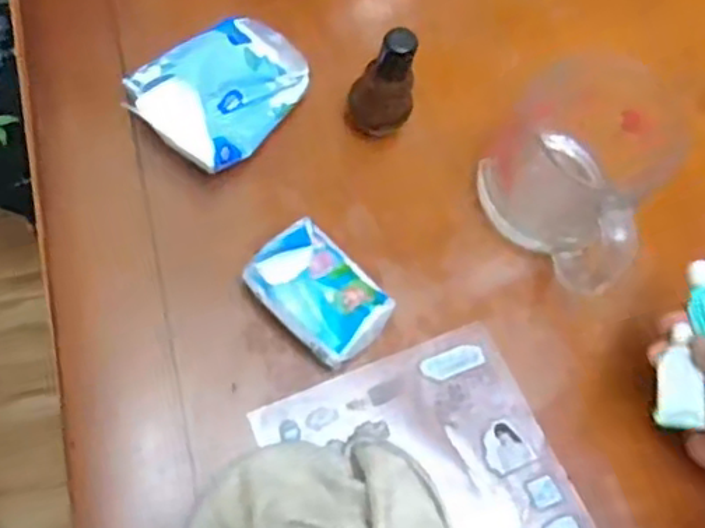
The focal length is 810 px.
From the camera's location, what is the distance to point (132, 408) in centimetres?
45.4

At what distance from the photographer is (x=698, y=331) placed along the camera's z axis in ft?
1.513

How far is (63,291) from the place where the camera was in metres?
0.463

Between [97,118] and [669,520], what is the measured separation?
15.95 inches

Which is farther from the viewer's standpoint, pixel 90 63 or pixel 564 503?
pixel 90 63

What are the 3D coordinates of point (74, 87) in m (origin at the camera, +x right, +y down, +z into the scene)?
(-0.181, -0.115, 0.507)

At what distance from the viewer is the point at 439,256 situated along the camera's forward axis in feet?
1.658

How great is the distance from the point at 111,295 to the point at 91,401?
6.2cm

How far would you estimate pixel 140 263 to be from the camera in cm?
48.0

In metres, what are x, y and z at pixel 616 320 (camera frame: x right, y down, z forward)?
(0.153, 0.032, 0.506)

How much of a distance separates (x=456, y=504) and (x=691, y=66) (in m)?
0.328

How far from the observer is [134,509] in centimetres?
43.8

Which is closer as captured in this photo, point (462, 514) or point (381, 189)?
point (462, 514)

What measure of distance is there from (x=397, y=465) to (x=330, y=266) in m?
0.115

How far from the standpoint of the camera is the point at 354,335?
46.1 cm

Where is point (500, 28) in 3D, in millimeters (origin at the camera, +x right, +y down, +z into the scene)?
(97, -158, 551)

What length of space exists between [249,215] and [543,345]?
191 millimetres

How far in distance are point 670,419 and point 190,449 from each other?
248mm

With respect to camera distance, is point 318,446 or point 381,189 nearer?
point 318,446

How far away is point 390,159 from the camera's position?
0.521 meters

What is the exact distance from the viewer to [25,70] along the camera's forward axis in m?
0.506
